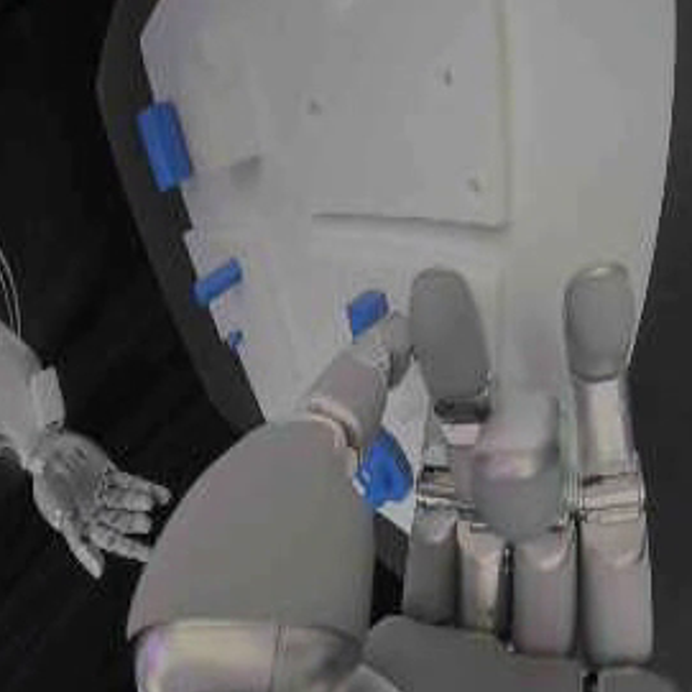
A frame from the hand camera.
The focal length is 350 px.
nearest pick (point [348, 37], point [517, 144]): Point [517, 144].
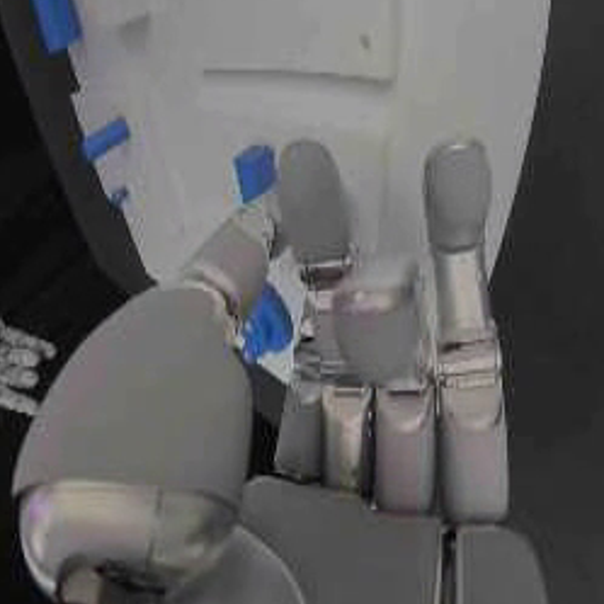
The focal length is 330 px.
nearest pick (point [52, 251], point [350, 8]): Point [350, 8].
